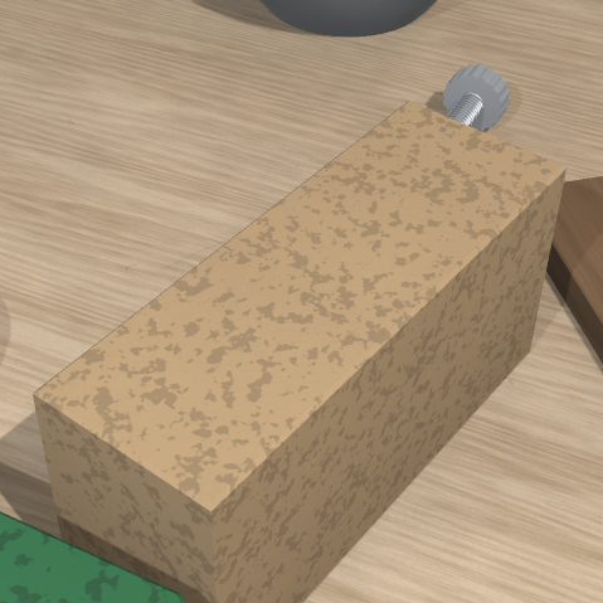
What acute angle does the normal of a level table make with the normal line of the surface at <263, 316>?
About 0°

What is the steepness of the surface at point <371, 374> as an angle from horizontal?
About 90°

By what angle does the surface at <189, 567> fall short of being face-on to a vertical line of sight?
About 90°

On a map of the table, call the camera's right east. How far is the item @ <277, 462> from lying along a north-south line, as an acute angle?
About 37°

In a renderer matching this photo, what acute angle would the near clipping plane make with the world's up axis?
About 43°

